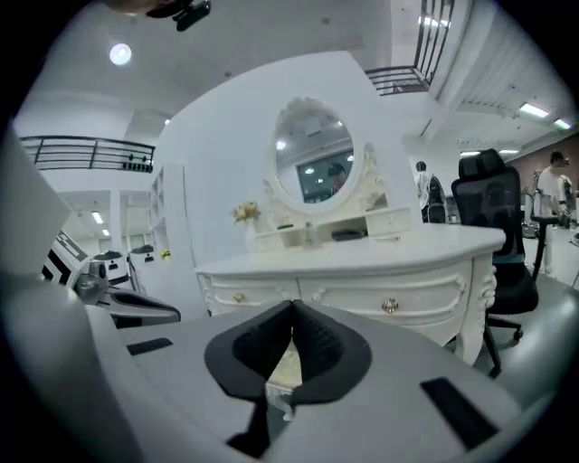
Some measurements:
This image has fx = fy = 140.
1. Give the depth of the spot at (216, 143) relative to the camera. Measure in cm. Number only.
106.0
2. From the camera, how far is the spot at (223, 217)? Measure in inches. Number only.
42.2
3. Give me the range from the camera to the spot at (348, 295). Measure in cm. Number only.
27.7
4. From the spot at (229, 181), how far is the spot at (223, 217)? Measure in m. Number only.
0.299
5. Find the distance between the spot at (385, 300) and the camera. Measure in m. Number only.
0.229
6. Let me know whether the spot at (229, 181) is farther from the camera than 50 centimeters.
Yes.
